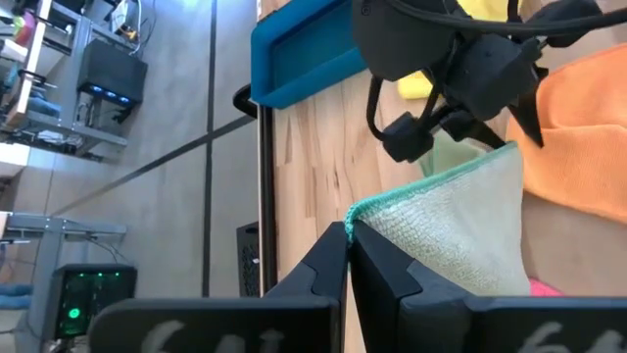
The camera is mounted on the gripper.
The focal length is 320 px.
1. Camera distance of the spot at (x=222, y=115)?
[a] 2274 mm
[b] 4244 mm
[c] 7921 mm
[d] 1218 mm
a
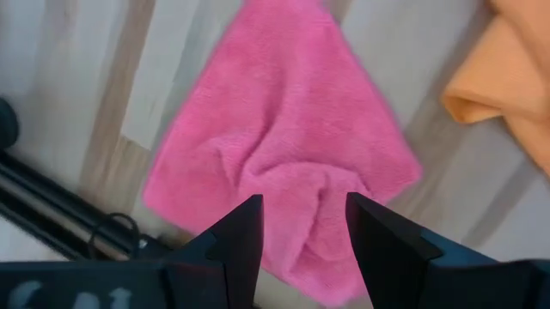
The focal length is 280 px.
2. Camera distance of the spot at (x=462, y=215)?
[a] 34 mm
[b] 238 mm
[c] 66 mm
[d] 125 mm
b
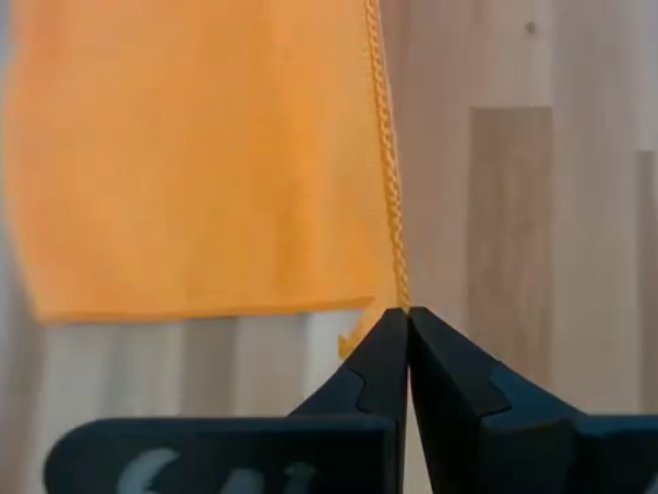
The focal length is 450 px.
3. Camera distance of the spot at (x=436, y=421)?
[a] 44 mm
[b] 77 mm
b
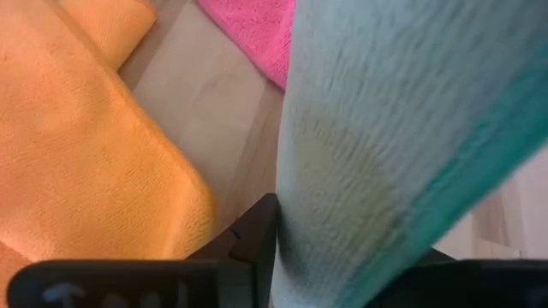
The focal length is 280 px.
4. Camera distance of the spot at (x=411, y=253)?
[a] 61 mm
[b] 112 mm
a
